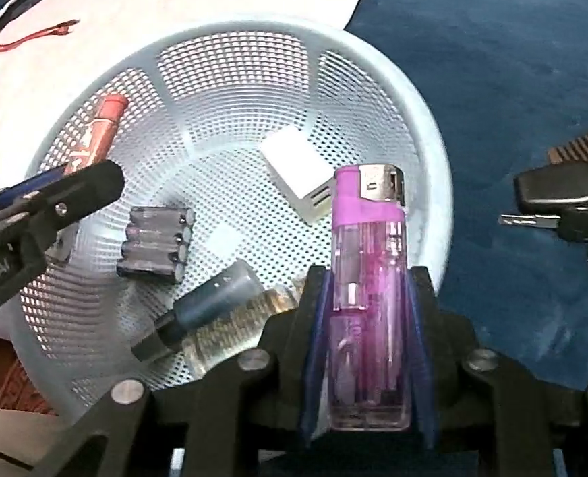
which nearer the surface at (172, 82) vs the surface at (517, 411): The surface at (517, 411)
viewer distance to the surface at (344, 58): 8.5 in
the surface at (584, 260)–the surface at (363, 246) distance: 6.9 in
